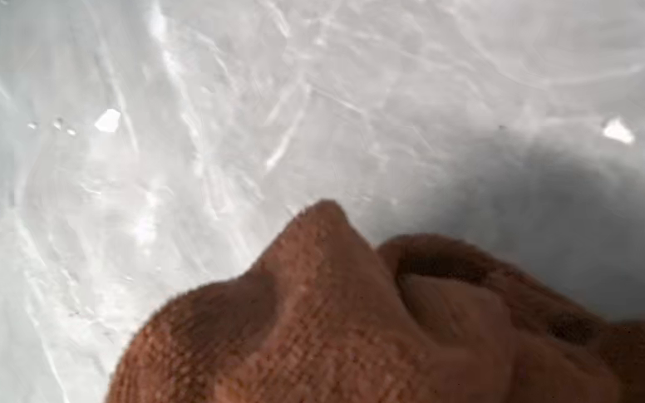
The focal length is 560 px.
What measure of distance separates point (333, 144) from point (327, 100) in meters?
0.013

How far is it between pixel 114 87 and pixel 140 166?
0.038 m

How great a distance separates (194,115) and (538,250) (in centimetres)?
12.0

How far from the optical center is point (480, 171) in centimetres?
14.9

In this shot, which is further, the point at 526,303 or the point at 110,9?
the point at 110,9

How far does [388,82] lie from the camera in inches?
6.55

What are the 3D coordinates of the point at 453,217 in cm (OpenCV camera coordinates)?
(3.1, 0.5, 14.9)

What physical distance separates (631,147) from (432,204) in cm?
4.2

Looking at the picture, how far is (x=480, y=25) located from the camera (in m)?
0.157

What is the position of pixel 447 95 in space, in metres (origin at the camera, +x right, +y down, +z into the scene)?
(0.030, -0.024, 0.157)

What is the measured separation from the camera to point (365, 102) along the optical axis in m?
0.169

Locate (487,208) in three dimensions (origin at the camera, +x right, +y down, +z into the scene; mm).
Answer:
(38, 3, 146)

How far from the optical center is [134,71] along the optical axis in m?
0.223

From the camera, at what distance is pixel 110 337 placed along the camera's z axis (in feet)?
0.667

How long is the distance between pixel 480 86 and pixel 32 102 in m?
0.208

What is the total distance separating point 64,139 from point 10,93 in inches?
2.31

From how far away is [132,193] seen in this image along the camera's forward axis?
211 mm

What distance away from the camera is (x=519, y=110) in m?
0.148

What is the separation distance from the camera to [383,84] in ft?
0.548
